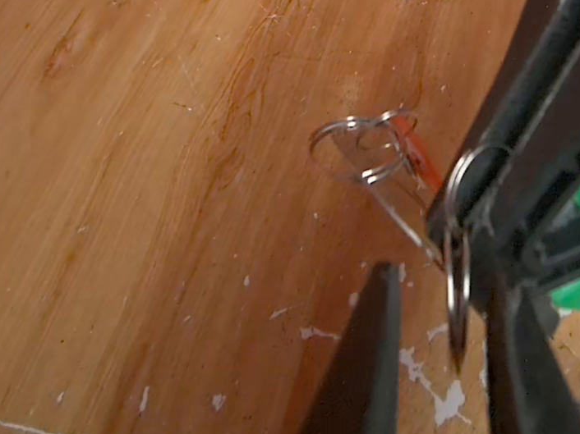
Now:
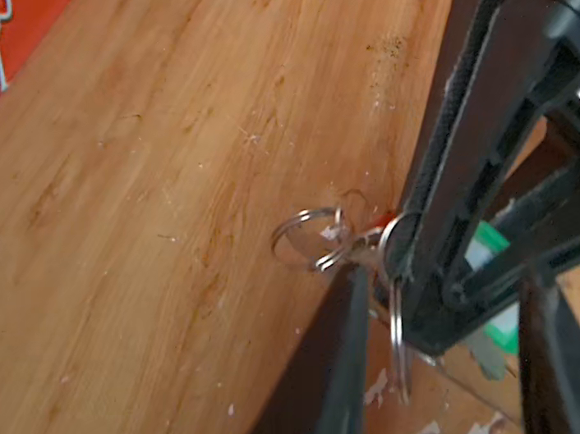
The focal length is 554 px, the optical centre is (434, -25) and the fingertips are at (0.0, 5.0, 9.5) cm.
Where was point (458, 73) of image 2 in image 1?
out of view
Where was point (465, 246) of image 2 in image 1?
[562, 204]
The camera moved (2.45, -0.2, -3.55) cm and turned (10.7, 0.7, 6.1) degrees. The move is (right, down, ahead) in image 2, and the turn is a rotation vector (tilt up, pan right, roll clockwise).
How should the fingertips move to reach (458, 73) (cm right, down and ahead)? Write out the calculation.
Same point in image 1: out of view, so can't triangulate
Estimated depth ≈ 13.9 cm
Right of the camera ≈ 0.6 cm
Down from the camera ≈ 2.3 cm
From the fingertips = (right, down, depth) − fingertips = (0.6, 2.3, 13.9) − (0.0, 5.0, 9.5) = (0.6, -2.7, 4.4) cm
If I closed now, would that point be between the fingertips? no
